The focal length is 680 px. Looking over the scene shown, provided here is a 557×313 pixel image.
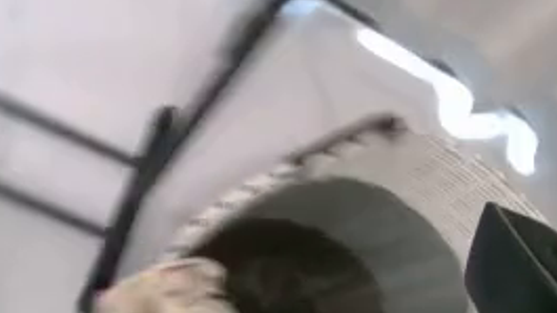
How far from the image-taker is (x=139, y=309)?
56.7 centimetres

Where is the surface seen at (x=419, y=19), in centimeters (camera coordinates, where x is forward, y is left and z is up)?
(149.1, -27.7, 27.2)

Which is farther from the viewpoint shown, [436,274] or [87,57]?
[87,57]

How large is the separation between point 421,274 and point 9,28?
788mm

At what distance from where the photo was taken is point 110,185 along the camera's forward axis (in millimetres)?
1115

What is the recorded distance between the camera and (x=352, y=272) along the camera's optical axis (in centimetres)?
109.3

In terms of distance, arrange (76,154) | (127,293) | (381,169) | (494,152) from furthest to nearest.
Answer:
(494,152)
(76,154)
(381,169)
(127,293)

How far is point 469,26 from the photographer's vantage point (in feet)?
4.81

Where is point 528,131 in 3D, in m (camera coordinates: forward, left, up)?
(1.625, -0.543, 0.049)

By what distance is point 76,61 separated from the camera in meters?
1.19

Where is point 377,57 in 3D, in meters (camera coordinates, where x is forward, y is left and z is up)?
(1.521, -0.199, 0.203)

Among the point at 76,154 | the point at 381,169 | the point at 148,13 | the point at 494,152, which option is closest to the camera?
the point at 381,169

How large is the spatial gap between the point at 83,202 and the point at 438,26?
2.696 ft

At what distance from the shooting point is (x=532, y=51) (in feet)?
4.74

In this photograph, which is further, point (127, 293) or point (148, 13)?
point (148, 13)

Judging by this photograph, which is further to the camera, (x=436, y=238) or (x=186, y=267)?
(x=436, y=238)

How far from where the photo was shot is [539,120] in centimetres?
158.8

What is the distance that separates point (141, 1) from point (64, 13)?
158mm

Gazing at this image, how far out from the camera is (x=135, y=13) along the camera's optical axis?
128.4 cm

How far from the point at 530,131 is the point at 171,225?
2.926 feet

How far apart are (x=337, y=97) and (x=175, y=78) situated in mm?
346

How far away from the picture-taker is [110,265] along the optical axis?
1.03 metres

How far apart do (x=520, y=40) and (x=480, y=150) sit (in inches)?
9.39
